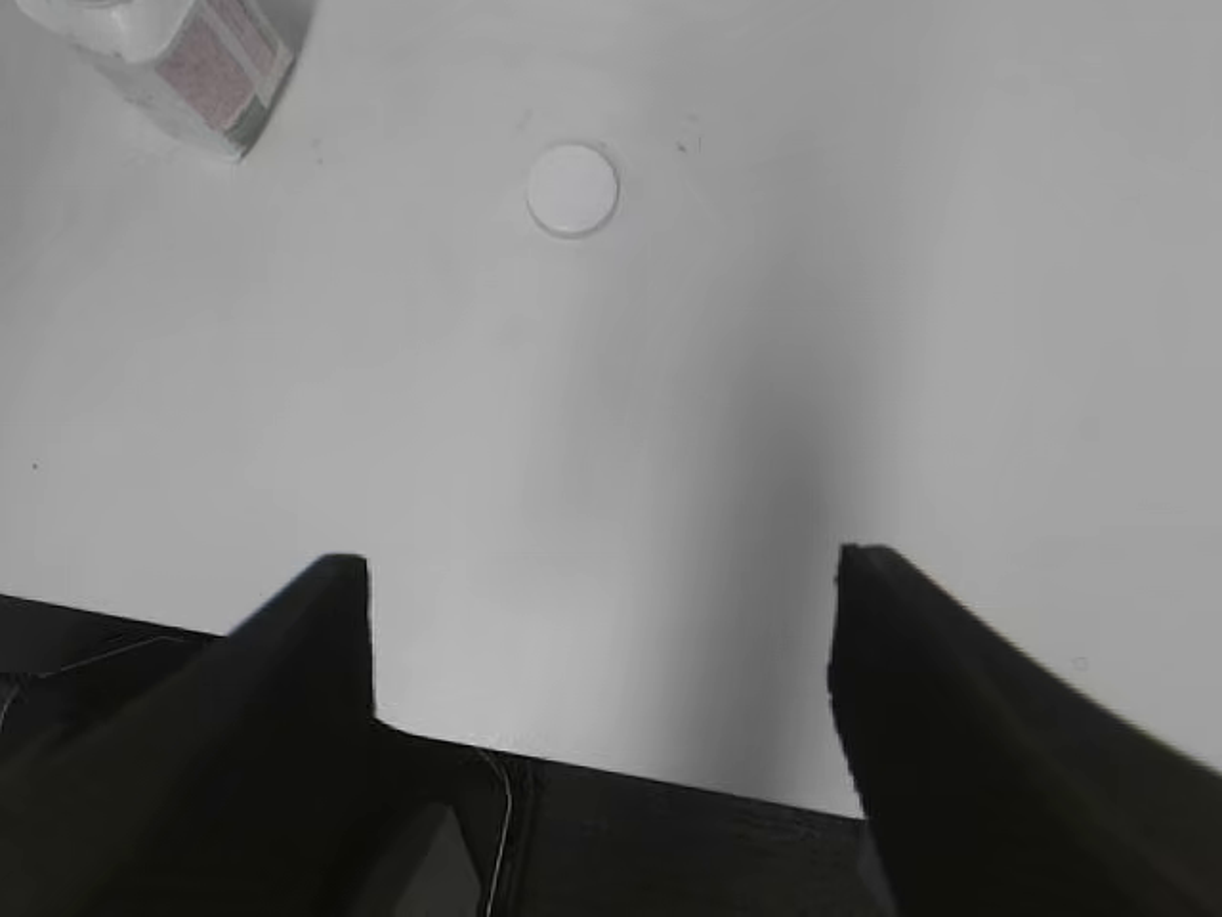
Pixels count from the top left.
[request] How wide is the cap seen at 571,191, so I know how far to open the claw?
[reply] approximately 40 millimetres
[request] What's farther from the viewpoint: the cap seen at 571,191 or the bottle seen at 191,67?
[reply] the cap
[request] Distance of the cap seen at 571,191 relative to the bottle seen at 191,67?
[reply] approximately 150 millimetres
